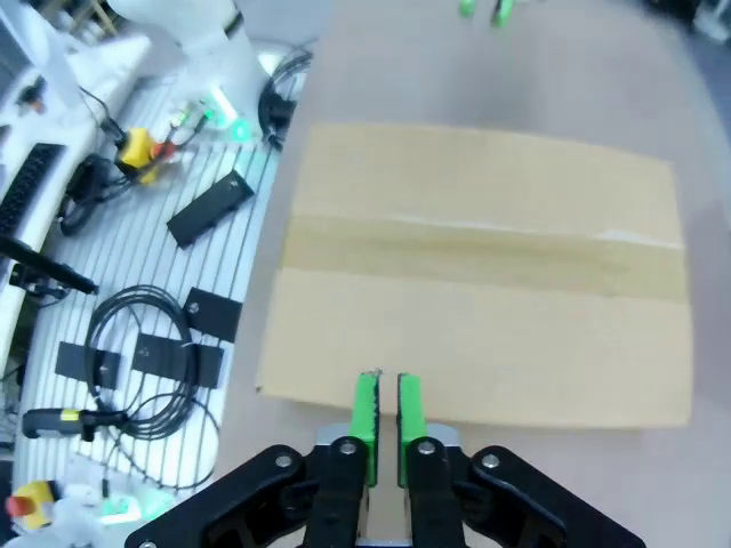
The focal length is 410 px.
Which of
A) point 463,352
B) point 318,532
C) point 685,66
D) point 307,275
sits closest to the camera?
point 318,532

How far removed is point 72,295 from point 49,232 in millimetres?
186

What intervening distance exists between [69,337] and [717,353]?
0.957 meters

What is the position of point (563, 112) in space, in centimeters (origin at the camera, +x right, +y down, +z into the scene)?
(25.4, -22.1, 46.3)

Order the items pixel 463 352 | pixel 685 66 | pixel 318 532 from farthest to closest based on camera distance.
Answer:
pixel 685 66 > pixel 463 352 > pixel 318 532

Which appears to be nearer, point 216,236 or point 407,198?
point 407,198

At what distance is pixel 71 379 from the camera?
566mm

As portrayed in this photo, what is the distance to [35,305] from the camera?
0.617m

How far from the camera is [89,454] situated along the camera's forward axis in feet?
1.711

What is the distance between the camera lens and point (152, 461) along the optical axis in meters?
0.517

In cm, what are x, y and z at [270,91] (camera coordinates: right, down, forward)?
(-16.9, -33.5, 66.1)

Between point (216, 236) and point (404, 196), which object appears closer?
point (404, 196)

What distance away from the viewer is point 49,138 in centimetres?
68.7

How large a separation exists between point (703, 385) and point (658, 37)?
23.67 inches

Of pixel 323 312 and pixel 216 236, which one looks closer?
pixel 323 312

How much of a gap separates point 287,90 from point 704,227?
27.55 inches

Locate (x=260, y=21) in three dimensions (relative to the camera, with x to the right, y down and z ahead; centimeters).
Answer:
(-54.2, -134.4, 178.5)

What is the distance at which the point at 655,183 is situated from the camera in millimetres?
306

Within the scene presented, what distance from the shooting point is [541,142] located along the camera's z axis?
33.2 cm

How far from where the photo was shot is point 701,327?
14.11 inches

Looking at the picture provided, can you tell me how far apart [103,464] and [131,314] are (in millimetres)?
250

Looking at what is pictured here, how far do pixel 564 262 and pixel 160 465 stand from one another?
1.901 feet

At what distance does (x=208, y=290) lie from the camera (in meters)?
0.596
